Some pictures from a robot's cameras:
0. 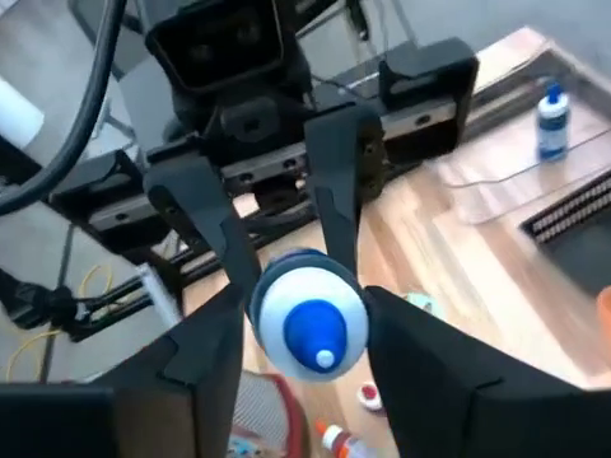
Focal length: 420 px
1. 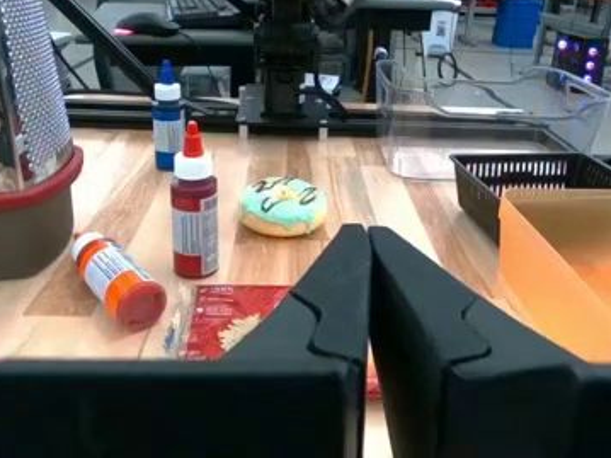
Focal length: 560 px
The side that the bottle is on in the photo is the left.
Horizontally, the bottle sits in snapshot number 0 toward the right.
